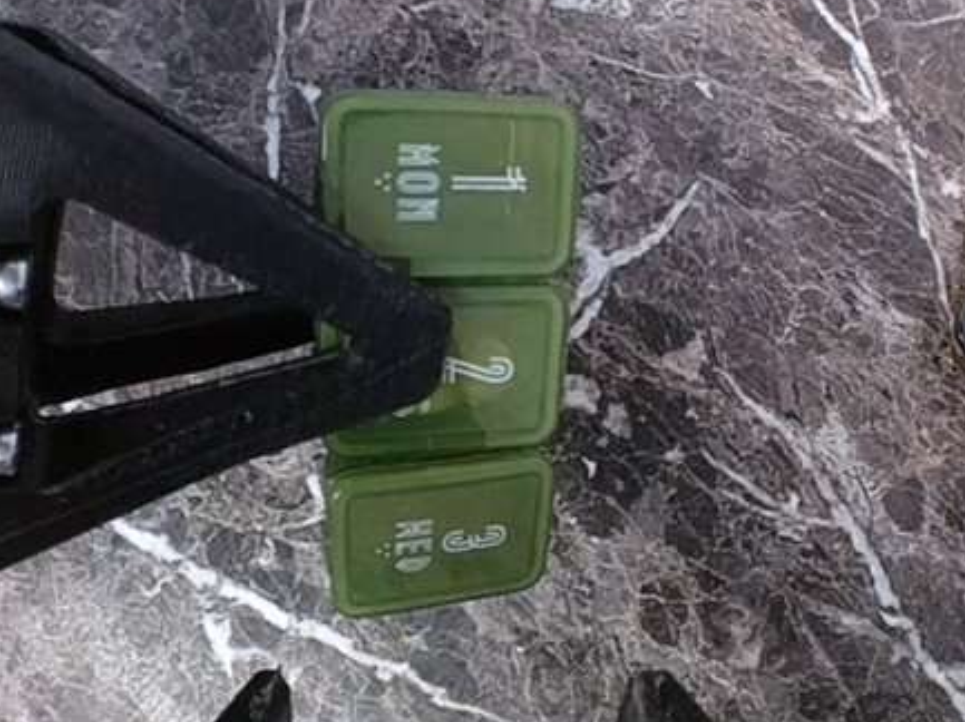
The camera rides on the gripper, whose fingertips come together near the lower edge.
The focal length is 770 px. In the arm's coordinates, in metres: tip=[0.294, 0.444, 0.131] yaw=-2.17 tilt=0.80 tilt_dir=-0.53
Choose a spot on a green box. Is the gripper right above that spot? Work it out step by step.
Green box: pixel (433, 533)
Going straight down, the gripper lands at: (492, 647)
Gap right in the picture ~ -0.006 m
Gap up in the picture ~ 0.027 m
Picture right, in the arm's axes = (cos(yaw), sin(yaw)) = (cos(-2.17), sin(-2.17)) = (-0.564, -0.826)
Picture up, in the arm's axes = (-sin(yaw), cos(yaw)) = (0.826, -0.564)
Move = gap right * picture right + gap up * picture up = -0.006 * (-0.564, -0.826) + 0.027 * (0.826, -0.564) = (0.026, -0.010) m
Target = tip + move = (0.294, 0.444) + (0.026, -0.010) = (0.320, 0.434) m
Length of the move = sqrt(0.026**2 + (-0.010)**2) = 0.028 m
Lined up (within 0.02 m)? 0.028 >= 0.02, so no
